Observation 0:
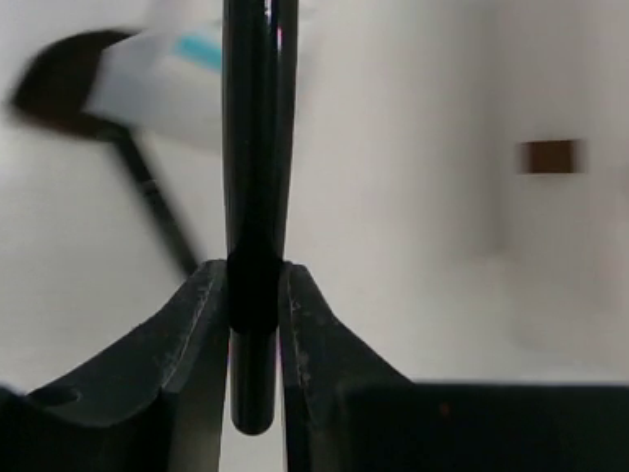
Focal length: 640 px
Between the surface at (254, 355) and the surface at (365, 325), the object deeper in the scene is the surface at (365, 325).
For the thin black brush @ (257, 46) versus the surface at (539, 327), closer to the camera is the thin black brush @ (257, 46).
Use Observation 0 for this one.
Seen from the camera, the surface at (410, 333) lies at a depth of 43.2 cm.
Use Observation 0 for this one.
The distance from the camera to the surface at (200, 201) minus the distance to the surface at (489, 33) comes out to -11.3 cm.
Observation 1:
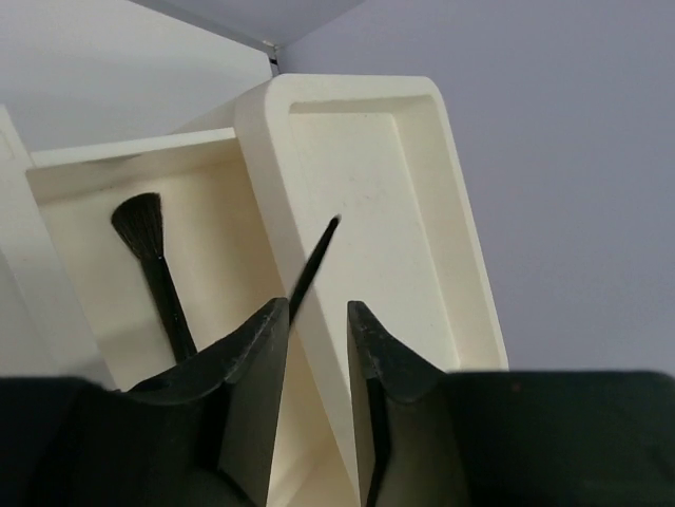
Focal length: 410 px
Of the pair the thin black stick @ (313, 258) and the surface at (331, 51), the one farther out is the surface at (331, 51).
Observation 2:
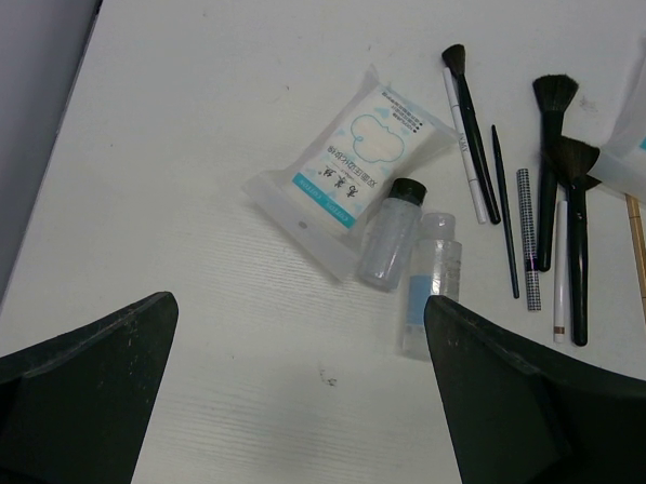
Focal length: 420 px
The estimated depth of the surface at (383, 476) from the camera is 33.7 cm.
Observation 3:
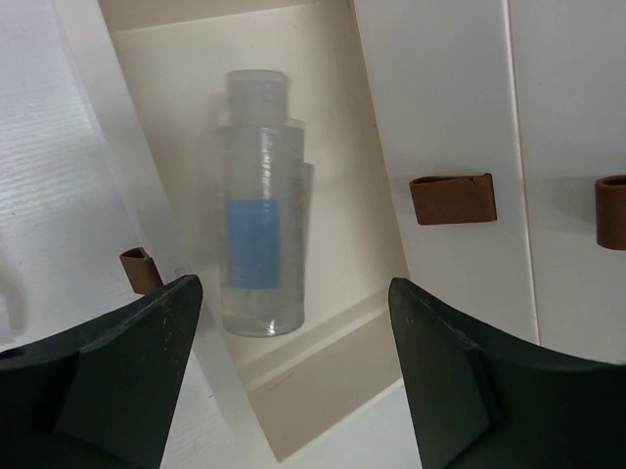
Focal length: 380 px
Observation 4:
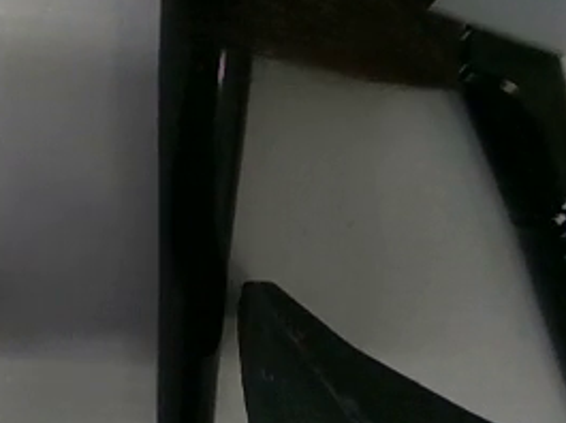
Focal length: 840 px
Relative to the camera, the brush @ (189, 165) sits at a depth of 13.2 cm.
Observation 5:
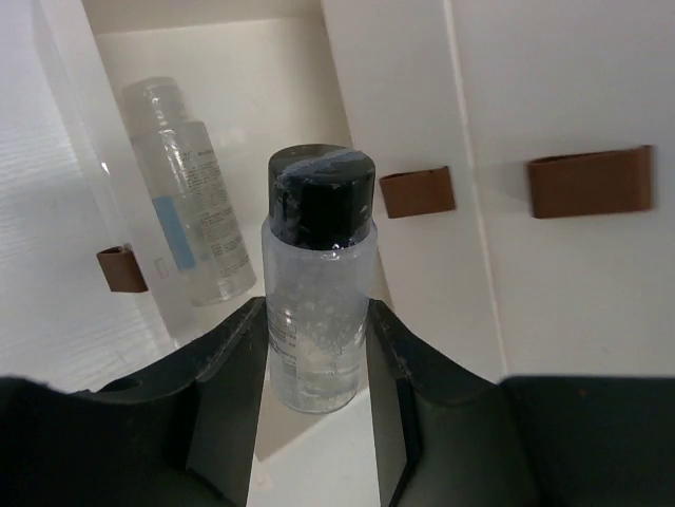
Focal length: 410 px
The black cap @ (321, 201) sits 10.2 cm from the camera.
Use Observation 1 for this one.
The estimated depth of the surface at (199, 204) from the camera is 25.5 cm.
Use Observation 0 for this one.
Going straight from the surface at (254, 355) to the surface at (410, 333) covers 30.1 cm.
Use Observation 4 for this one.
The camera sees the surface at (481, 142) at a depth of 14.4 cm.
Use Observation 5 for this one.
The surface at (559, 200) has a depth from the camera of 14.4 cm.
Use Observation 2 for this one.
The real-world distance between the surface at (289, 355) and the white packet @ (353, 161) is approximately 16.9 cm.
